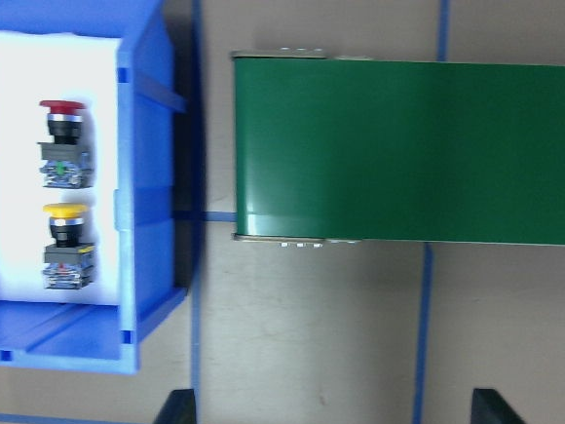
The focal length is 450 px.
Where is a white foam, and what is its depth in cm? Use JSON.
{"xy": [32, 68], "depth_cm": 42.0}
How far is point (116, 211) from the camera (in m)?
0.325
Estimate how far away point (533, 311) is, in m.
0.471
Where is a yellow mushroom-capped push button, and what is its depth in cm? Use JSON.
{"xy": [58, 210], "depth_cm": 40.4}
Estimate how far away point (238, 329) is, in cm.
48.1
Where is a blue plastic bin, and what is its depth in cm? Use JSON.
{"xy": [41, 335], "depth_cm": 36.9}
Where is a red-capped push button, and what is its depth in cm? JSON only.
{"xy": [67, 107], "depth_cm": 39.5}
